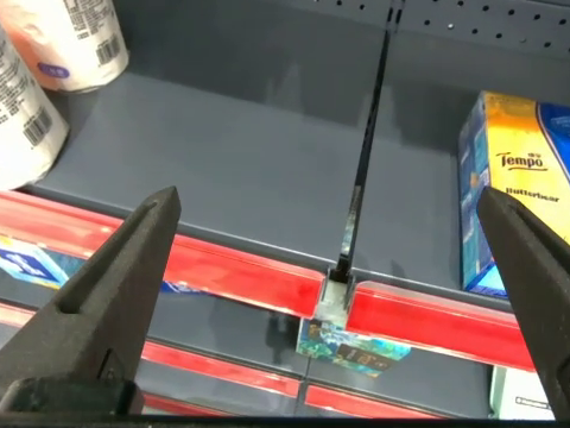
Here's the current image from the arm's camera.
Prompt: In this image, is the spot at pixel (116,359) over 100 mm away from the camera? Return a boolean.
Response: false

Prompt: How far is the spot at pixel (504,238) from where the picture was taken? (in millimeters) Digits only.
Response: 107

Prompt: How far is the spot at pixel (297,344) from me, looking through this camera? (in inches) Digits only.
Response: 25.6

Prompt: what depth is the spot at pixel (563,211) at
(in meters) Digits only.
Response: 0.233

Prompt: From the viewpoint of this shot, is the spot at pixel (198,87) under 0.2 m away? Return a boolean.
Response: false

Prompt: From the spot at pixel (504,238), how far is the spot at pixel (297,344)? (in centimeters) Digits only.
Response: 58.3

